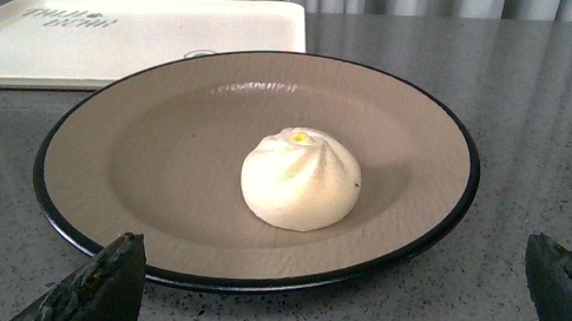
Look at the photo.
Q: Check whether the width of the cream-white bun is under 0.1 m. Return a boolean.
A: true
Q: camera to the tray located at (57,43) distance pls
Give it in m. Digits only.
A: 0.508
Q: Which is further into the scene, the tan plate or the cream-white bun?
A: tan plate
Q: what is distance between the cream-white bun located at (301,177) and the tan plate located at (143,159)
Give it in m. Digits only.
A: 0.102
